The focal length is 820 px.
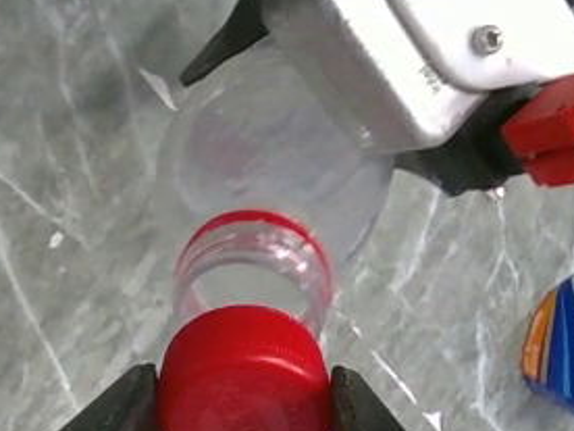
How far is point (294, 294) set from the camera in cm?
16.2

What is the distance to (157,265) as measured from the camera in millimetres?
418

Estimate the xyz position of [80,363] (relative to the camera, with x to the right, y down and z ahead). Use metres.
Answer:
(-0.105, 0.075, 0.410)

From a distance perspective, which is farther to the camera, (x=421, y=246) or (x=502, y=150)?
(x=421, y=246)

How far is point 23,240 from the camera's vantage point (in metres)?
0.381

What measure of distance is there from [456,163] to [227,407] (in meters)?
0.071

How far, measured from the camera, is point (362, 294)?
49.1 cm

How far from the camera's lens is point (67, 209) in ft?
1.272

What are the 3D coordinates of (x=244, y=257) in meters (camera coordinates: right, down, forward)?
(-0.008, 0.008, 0.161)

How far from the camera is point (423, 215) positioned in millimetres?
498

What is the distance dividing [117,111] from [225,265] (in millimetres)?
244

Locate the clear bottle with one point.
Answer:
[252,267]

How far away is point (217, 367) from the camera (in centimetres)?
13.2

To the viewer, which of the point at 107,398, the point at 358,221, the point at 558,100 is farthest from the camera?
the point at 358,221

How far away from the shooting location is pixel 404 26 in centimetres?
15.2

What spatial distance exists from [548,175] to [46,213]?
0.916ft

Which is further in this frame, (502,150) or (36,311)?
(36,311)

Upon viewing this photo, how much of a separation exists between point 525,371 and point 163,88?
338 mm
